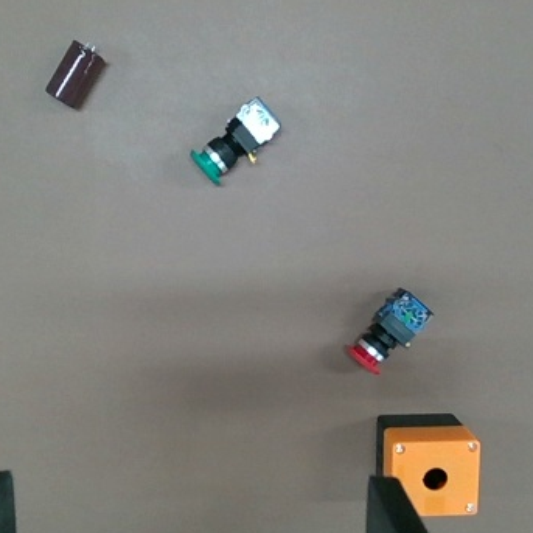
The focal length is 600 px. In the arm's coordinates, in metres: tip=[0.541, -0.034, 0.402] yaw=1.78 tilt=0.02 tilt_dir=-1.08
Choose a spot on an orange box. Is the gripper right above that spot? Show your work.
Orange box: pixel (429, 452)
Spot straight below the gripper: (227, 281)
Error right in the picture ≈ 0.177 m
Error up in the picture ≈ -0.146 m
Picture right, in the arm's axes = (cos(yaw), sin(yaw)) = (cos(1.78), sin(1.78)) = (-0.208, 0.978)
Picture up, in the arm's axes = (-sin(yaw), cos(yaw)) = (-0.978, -0.208)
Move = error right × picture right + error up × picture up = 0.177 × (-0.208, 0.978) + (-0.146) × (-0.978, -0.208) = (0.106, 0.203) m
New position = tip + move = (0.541, -0.034) + (0.106, 0.203) = (0.647, 0.169) m
Length of the move = √(0.106² + 0.203²) = 0.229 m
Lined up (within 0.02 m)? 0.229 ≥ 0.02, so no
